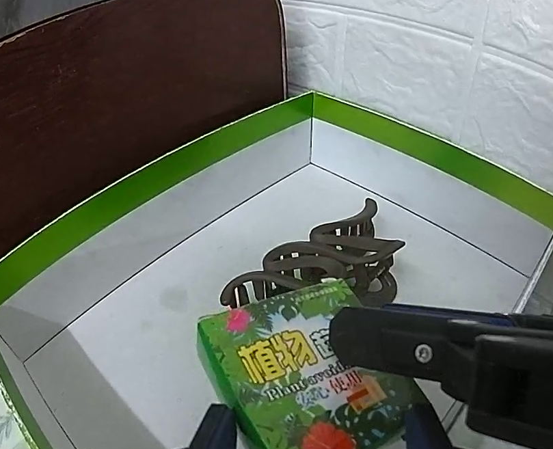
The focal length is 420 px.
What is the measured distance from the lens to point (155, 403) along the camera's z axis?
0.189 meters

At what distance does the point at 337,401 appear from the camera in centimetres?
11.1

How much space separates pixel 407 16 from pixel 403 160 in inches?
4.01

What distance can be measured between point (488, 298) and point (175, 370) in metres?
0.189

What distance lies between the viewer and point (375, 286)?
0.232 metres

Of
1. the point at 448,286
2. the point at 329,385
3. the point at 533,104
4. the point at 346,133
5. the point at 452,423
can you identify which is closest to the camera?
the point at 329,385

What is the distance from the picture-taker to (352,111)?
0.294m

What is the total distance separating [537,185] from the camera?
8.46 inches

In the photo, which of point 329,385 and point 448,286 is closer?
point 329,385

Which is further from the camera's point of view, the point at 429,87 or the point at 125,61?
the point at 429,87

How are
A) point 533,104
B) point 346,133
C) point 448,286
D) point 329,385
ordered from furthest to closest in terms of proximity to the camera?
point 346,133, point 448,286, point 533,104, point 329,385

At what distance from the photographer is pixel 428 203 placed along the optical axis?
0.282 meters

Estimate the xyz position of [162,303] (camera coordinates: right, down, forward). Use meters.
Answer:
(-0.068, 0.044, 0.240)

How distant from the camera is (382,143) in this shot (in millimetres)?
288

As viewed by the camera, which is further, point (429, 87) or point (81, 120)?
point (429, 87)

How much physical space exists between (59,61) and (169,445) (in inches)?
7.77

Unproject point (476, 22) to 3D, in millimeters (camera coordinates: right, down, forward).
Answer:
(108, -123, 202)

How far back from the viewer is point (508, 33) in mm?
191

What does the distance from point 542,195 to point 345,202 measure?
5.61 inches

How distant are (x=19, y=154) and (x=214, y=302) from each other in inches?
5.54

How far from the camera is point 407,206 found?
0.979ft

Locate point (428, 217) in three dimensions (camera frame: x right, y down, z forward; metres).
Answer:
(0.108, -0.007, 0.288)

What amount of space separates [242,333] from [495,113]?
7.76 inches
